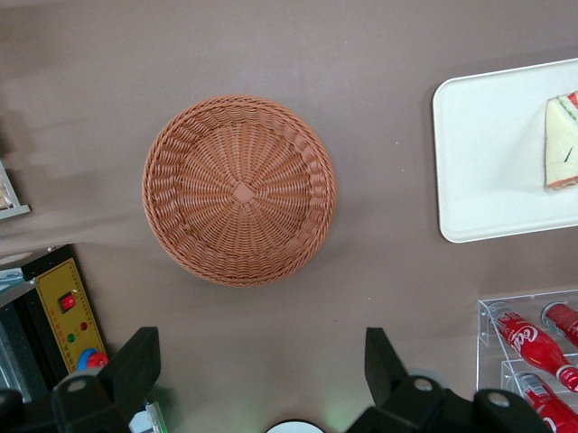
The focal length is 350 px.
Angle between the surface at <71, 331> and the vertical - 2 degrees
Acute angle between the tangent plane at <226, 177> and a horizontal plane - 3 degrees
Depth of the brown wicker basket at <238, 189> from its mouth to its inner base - 4.4cm
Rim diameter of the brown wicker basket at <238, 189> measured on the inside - 27.3cm
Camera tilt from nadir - 13 degrees
